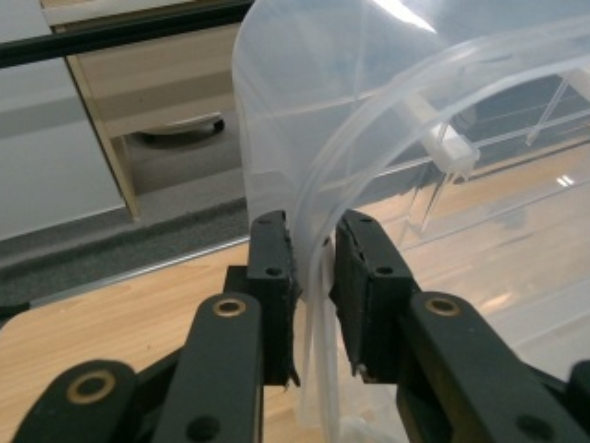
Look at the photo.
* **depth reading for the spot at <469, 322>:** 6.9 cm
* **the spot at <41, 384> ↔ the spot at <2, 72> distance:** 103.2 cm
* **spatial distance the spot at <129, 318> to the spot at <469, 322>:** 37.5 cm
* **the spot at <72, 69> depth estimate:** 108.7 cm
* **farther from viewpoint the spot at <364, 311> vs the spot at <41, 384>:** the spot at <41, 384>
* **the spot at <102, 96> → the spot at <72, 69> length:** 11.0 cm
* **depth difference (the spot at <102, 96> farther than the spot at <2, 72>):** 16.0 cm
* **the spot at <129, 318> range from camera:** 38.2 cm
